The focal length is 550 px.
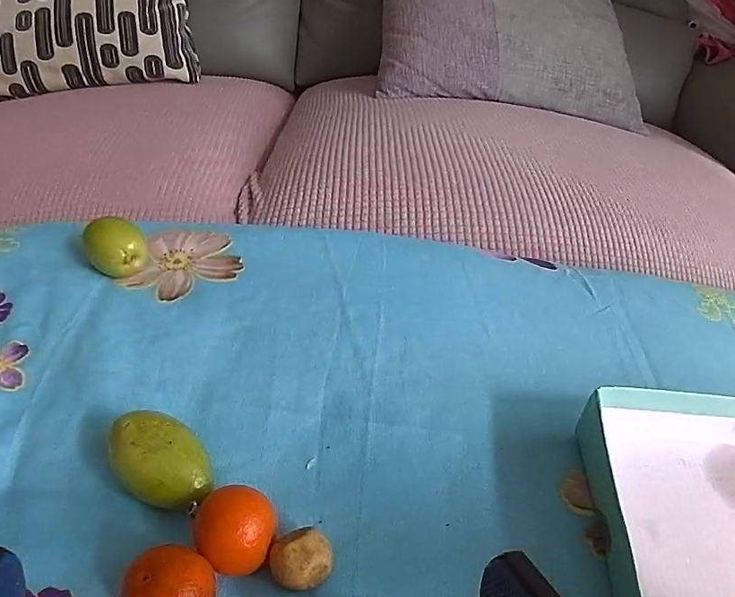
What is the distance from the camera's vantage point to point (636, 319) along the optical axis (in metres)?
0.363

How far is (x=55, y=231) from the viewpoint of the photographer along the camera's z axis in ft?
1.225

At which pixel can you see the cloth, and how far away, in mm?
(374, 368), 293 mm

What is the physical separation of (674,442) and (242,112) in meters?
0.649

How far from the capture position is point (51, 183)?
46.8 centimetres

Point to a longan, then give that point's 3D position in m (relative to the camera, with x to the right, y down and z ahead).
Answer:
(301, 558), at (-0.022, 0.094, 0.184)

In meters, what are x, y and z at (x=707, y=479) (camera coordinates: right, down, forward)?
(0.194, 0.086, 0.252)

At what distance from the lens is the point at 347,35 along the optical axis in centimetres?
86.3

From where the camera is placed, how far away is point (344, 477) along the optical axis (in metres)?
0.237

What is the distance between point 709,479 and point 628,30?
3.004 feet

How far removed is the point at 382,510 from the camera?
0.224 m

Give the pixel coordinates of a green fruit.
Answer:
[160, 458]

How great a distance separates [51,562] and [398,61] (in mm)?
720

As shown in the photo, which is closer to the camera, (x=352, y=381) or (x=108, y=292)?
(x=352, y=381)

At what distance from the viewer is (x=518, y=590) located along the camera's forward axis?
0.091 m

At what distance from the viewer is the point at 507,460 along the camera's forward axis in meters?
0.254

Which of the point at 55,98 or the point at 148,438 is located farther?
the point at 55,98

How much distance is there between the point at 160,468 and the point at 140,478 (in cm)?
1.0

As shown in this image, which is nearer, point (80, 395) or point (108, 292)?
point (80, 395)

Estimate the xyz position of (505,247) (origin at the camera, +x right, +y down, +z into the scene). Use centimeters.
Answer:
(11.4, -4.4, 44.6)
